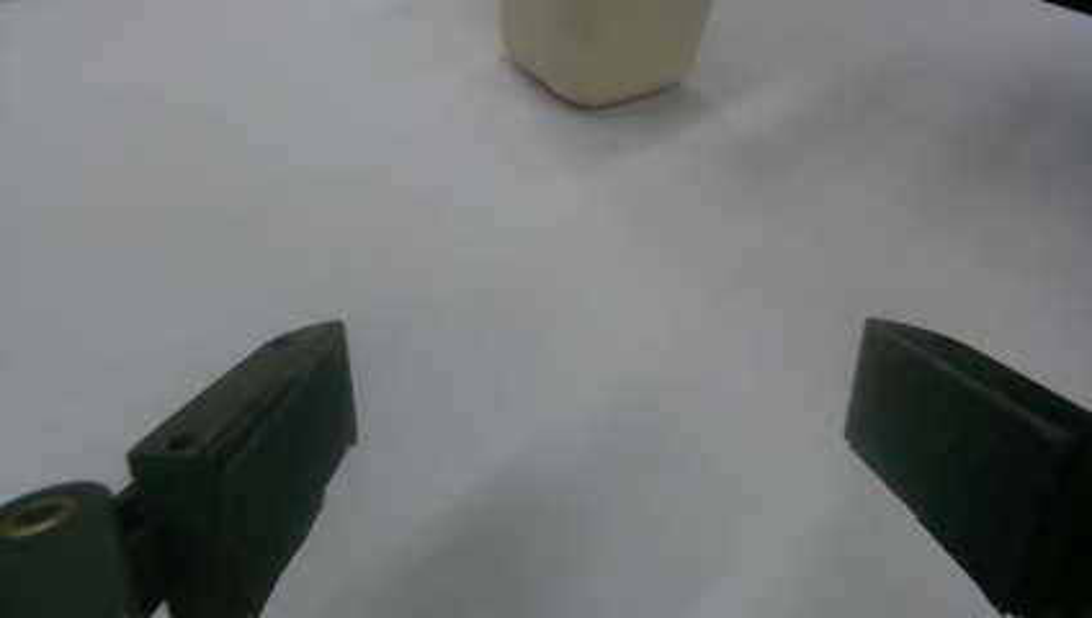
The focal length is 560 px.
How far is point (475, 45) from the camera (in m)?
0.30
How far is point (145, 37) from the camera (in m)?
0.27
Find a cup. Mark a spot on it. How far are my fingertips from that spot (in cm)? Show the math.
Where the fingertips would meet: pixel (594, 346), depth ≈ 11.4 cm
Cup: pixel (606, 45), depth ≈ 23.5 cm
Ahead = object depth − fingertip depth = 23.5 − 11.4 = 12.1 cm
Right of the fingertips ≈ 1.6 cm
Down from the fingertips ≈ -11.9 cm
Total distance = √(ahead² + right² + down²) = √(12.1² + 1.6² + (-11.9)²) = 17.0 cm
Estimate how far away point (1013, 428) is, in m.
0.06
